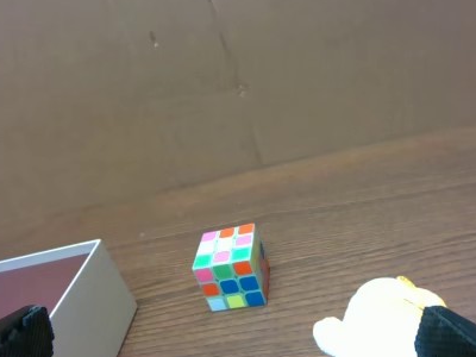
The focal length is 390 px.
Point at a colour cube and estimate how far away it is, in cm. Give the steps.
Pixel: (230, 267)
Edge pixels: (223, 230), (239, 307)
Apparent span = √((239 − 223)² + (307 − 230)²) = 79 px
True span ≈ 7.4 cm
Depth = focal length × true span ÷ apparent span = 390 × 7.4 ÷ 79 = 36.5 cm
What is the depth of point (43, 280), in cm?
41.0
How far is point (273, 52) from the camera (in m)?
0.546
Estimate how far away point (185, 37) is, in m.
0.553
